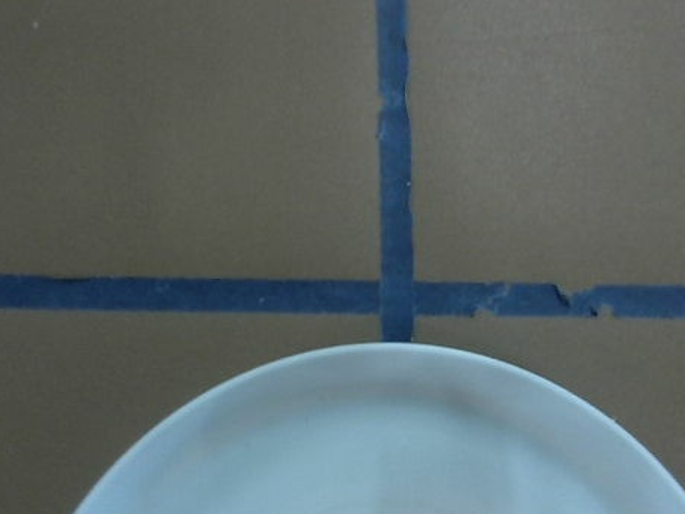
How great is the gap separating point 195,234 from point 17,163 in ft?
0.188

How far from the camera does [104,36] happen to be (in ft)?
0.696

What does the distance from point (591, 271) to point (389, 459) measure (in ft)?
0.266

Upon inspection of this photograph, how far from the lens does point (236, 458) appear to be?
183 mm

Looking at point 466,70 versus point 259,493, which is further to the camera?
point 466,70

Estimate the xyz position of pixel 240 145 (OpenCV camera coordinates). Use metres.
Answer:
(-0.031, -0.034, 0.207)

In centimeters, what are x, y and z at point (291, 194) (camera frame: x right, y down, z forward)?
(-1.5, -1.9, 20.5)

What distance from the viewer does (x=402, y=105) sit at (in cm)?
21.2

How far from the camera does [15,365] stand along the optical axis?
19.4 cm

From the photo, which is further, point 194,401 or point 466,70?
point 466,70

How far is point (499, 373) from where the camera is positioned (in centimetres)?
18.5

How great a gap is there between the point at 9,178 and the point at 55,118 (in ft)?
0.073

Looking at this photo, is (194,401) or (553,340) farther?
(553,340)

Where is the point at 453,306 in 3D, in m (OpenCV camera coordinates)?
(0.032, 0.014, 0.201)

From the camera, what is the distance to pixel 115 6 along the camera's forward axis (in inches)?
8.42

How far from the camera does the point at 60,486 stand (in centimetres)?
18.9

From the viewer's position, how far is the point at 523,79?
0.215 m

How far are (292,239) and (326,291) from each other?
1.8 centimetres

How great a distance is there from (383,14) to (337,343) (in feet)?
0.340

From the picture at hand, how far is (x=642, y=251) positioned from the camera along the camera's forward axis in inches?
8.09
